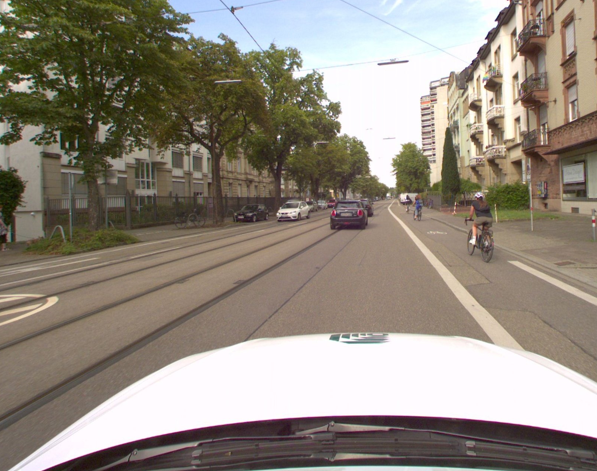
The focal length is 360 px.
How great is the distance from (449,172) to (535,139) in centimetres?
828

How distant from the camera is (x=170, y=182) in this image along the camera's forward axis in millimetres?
37582

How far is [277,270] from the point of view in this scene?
784 centimetres

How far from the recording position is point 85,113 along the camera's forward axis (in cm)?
1541

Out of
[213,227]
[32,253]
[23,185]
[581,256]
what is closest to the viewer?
[581,256]

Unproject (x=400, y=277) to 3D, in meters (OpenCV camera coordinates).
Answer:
(2.01, 0.80, 6.87)

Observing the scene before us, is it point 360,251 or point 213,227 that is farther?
point 213,227

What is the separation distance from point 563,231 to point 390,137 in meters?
36.7

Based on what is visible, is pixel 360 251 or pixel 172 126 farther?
pixel 172 126

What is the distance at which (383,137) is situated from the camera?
45586 millimetres

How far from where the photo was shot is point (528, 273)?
264 inches

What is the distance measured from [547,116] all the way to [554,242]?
638 inches

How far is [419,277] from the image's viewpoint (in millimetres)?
6724

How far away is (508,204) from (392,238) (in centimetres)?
1598

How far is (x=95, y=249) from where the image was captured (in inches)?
616

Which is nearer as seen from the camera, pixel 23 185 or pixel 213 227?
pixel 23 185

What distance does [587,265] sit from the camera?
676cm

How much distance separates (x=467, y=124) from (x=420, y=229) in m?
36.6

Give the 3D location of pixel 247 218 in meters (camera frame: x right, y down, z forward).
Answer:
(-3.83, -1.43, 29.51)

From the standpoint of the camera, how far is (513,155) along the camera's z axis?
86.6ft

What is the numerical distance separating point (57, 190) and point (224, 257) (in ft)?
70.5

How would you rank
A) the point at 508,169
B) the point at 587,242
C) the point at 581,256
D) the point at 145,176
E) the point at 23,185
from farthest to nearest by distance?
the point at 145,176, the point at 508,169, the point at 23,185, the point at 587,242, the point at 581,256

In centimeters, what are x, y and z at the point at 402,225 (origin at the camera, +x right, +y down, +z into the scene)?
(556, -52, 1842)
